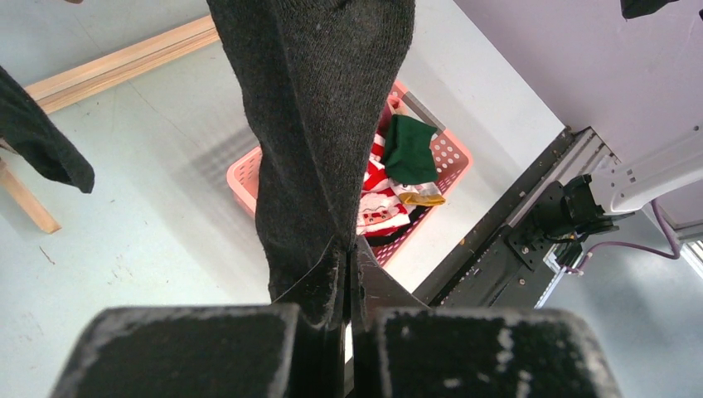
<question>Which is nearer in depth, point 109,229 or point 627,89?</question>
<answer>Point 109,229 is the nearer one.</answer>
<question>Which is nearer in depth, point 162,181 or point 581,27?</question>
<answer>Point 162,181 is the nearer one.</answer>
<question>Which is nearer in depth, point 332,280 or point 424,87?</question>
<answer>Point 332,280 is the nearer one.</answer>
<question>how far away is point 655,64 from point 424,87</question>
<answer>Estimated: 0.427 m.</answer>
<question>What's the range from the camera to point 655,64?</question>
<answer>That's 0.654 m.</answer>
